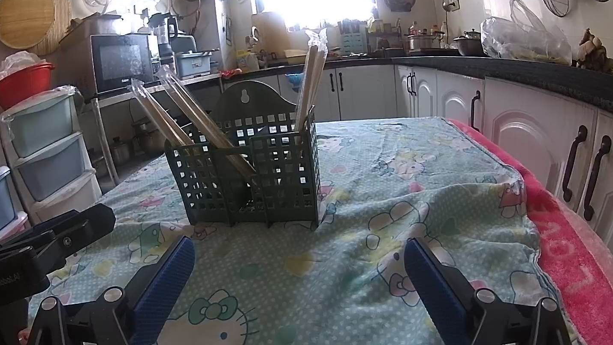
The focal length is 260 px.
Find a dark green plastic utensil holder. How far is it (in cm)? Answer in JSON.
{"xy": [250, 112], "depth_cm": 33.4}
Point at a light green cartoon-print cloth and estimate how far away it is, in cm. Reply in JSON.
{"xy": [300, 333], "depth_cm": 16.1}
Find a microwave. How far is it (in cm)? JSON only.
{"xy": [100, 64], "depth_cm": 79.2}
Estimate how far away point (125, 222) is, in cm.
34.6
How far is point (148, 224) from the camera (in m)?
0.306
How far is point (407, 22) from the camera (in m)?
1.921
